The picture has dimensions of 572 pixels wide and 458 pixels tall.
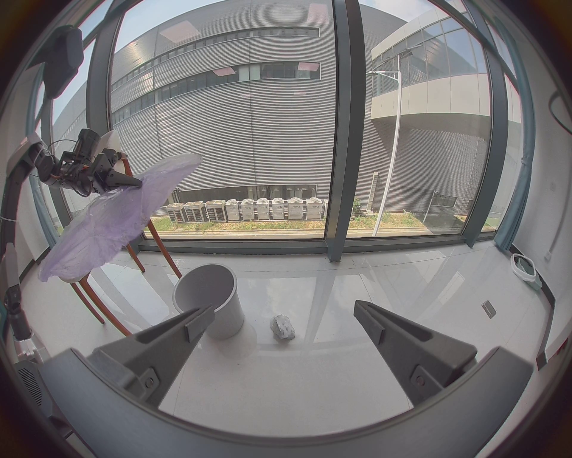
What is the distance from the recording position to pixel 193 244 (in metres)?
0.948

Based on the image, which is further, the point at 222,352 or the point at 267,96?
the point at 267,96

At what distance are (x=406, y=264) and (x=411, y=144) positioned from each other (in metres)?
0.738

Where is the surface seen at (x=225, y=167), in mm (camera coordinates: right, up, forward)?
(-322, 332, 769)

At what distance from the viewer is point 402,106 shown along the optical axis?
1.835 ft

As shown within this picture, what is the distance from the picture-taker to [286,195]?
85.9cm

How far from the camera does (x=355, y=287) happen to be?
72.4 centimetres

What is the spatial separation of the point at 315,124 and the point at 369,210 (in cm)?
59.7

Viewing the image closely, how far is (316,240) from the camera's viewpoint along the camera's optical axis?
0.983m

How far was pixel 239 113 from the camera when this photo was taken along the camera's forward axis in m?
0.621

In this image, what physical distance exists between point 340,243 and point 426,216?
2.596 feet

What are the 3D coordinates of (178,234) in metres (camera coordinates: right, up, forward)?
(-0.776, -0.038, 1.001)

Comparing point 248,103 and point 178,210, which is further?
point 178,210

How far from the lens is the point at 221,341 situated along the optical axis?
502mm

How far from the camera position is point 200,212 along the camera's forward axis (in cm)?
91.4

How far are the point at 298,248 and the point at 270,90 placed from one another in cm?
85.3

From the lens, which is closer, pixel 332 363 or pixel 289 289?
pixel 332 363

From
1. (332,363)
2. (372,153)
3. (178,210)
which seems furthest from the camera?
(178,210)

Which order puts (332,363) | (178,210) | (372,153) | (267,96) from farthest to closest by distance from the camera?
(178,210)
(372,153)
(267,96)
(332,363)

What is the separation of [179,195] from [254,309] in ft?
2.643

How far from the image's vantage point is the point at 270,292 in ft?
2.355

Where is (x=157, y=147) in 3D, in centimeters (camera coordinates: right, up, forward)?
(-73.9, 47.3, 67.1)

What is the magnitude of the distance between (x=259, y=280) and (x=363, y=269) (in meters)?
0.588
